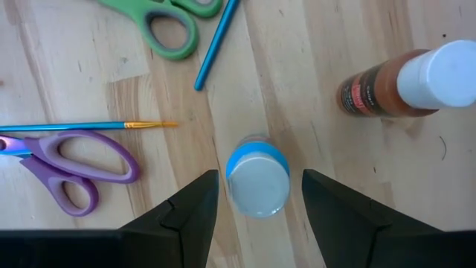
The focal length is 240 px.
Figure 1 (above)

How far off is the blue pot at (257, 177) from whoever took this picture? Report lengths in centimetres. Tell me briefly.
The depth of the blue pot at (257, 177) is 10.3 cm.

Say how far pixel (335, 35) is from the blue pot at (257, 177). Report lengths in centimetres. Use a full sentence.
The distance from pixel (335, 35) to the blue pot at (257, 177) is 14.8 cm.

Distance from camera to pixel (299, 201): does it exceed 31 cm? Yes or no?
No

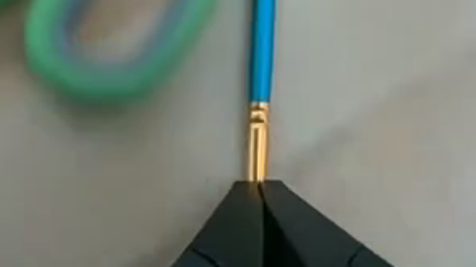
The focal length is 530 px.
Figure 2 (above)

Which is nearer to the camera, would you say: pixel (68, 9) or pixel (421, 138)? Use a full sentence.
Measured from the camera, the closer of pixel (68, 9) and pixel (421, 138) is pixel (68, 9).

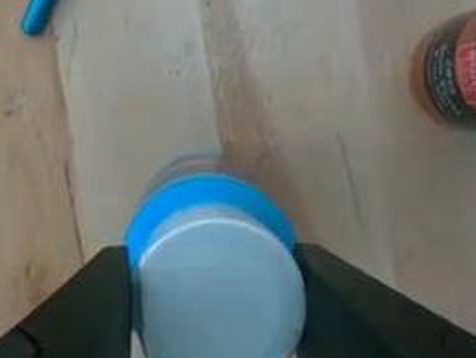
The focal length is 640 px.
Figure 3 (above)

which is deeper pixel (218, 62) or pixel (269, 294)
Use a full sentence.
Depth comparison of pixel (218, 62) and pixel (269, 294): the farther is pixel (218, 62).

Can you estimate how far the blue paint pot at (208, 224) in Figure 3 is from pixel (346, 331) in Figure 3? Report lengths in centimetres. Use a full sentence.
In the real scene, pixel (346, 331) in Figure 3 and the blue paint pot at (208, 224) in Figure 3 are separated by 2.5 cm, point to point.

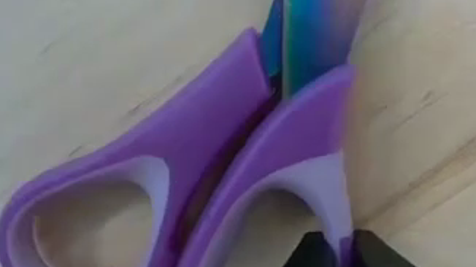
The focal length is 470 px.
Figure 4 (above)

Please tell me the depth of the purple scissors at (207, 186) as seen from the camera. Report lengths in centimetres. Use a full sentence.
In this image, the depth of the purple scissors at (207, 186) is roughly 9.3 cm.

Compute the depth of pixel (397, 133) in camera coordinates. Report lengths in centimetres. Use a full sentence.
In this image, the depth of pixel (397, 133) is roughly 9.1 cm.

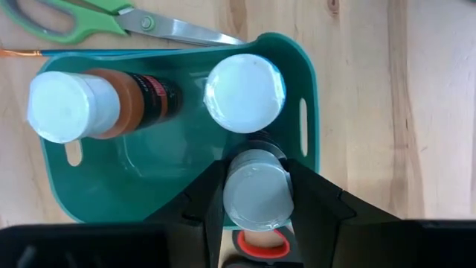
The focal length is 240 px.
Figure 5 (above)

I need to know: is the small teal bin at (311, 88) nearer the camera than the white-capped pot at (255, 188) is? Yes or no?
No

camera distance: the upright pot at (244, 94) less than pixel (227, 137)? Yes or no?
Yes

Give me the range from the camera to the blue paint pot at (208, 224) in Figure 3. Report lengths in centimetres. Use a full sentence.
The camera's distance to the blue paint pot at (208, 224) in Figure 3 comes out to 9.5 cm.

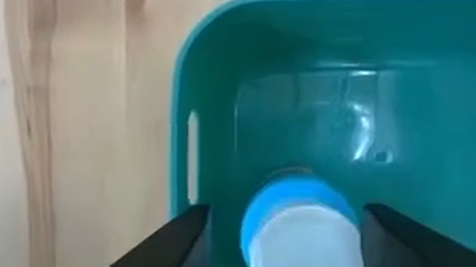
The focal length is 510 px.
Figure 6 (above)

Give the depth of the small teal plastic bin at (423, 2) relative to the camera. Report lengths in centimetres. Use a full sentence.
From the lens, the small teal plastic bin at (423, 2) is about 15.8 cm away.

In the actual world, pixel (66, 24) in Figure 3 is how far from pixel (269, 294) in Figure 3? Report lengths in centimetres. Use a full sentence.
Between pixel (66, 24) in Figure 3 and pixel (269, 294) in Figure 3, the distance is 12.2 cm.

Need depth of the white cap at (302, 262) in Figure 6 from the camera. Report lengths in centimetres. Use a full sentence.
Along the camera's viewing axis, the white cap at (302, 262) in Figure 6 is 11.3 cm out.

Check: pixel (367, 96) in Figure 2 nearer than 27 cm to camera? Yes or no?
Yes

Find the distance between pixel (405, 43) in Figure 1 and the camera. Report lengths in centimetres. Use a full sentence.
Pixel (405, 43) in Figure 1 has a depth from the camera of 18.8 cm.

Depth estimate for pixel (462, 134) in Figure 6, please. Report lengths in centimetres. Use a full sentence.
From the lens, pixel (462, 134) in Figure 6 is about 20.9 cm away.

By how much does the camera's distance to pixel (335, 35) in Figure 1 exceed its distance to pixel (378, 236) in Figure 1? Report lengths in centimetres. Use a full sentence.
Seen from the camera, pixel (335, 35) in Figure 1 lies further off than pixel (378, 236) in Figure 1 by about 13.3 cm.

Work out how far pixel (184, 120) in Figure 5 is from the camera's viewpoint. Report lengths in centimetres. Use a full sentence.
The distance between the lens and pixel (184, 120) in Figure 5 is 18.5 cm.

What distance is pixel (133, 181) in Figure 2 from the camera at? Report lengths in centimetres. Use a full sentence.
Pixel (133, 181) in Figure 2 lies at roughly 10.8 cm from the camera.

